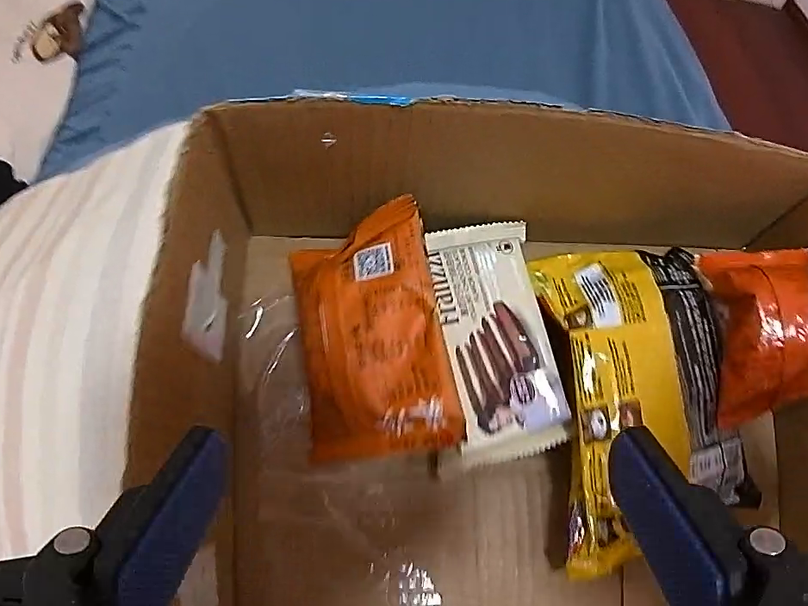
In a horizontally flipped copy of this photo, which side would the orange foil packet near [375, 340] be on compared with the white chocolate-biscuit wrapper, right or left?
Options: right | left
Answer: right
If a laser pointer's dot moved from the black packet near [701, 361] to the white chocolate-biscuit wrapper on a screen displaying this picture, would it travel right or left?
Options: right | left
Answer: left
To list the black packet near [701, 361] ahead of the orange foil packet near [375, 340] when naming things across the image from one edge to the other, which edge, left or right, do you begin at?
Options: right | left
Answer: right
